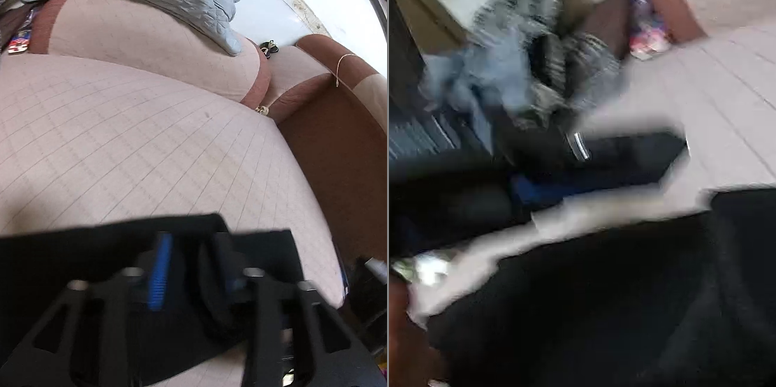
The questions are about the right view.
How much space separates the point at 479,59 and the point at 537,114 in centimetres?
19.0

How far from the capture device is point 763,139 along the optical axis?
0.877ft

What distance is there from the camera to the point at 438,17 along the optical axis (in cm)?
138.0

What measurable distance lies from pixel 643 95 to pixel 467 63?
1.237 ft

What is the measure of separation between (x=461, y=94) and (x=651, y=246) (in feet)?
1.805

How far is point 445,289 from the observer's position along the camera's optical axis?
19.60 inches

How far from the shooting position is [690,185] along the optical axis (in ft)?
0.937

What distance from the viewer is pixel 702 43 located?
57.1cm

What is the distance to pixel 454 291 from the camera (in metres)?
0.466

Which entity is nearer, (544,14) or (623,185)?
(623,185)

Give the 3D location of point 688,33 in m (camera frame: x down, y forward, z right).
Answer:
(-0.270, 0.663, 0.157)

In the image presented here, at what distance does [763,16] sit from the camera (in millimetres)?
547

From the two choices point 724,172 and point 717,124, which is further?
point 717,124

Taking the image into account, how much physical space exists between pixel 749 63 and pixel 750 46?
0.054 meters

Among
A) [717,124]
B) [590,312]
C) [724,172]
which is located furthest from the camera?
[717,124]

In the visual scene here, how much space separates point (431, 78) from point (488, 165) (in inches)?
27.08

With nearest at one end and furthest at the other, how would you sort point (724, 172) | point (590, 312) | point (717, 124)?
point (590, 312), point (724, 172), point (717, 124)

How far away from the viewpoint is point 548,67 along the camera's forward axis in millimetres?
668

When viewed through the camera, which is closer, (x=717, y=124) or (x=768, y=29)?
(x=717, y=124)

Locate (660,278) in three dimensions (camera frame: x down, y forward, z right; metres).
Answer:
(0.041, 0.201, 0.037)

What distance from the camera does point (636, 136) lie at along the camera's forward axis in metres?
0.139

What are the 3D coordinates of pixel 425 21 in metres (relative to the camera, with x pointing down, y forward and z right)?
(-0.620, 1.357, -0.570)

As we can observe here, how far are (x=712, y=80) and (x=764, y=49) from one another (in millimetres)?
64
